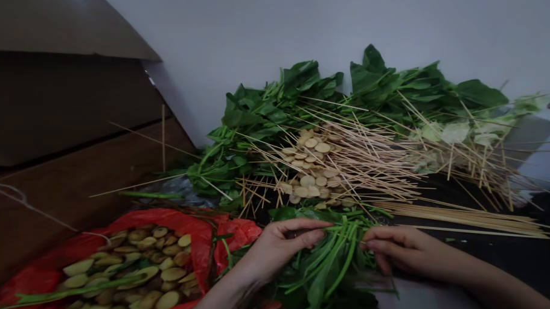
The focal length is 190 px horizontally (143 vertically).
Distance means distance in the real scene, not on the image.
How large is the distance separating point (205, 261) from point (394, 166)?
0.416m

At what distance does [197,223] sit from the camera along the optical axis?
39.3cm

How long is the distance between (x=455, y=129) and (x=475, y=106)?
77mm

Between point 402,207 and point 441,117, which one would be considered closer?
point 402,207

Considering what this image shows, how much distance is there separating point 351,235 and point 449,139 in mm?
393

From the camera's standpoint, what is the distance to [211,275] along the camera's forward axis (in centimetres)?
28.5

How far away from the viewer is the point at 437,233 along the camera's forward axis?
0.268 meters

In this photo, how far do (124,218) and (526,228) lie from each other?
77.2cm

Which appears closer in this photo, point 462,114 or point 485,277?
point 485,277

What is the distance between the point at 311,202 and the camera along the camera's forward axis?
40.2 cm

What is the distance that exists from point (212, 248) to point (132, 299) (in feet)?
0.411

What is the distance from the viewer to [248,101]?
1.654ft

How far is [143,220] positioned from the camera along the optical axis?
0.425 metres

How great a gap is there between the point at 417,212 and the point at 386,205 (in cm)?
6.4

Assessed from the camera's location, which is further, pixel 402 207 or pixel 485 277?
pixel 402 207

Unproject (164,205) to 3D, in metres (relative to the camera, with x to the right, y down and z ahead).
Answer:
(-0.231, 0.149, 0.461)

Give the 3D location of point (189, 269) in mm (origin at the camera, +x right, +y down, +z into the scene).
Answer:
(-136, 250, 322)

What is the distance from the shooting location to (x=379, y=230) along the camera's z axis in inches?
8.06

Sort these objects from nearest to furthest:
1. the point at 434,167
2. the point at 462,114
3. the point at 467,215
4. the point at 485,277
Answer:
1. the point at 485,277
2. the point at 467,215
3. the point at 462,114
4. the point at 434,167

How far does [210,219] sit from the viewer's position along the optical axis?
399mm

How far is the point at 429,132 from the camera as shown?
412mm

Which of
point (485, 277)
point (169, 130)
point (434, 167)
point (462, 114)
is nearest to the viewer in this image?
point (485, 277)

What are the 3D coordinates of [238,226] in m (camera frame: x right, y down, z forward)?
(-0.066, 0.181, 0.363)
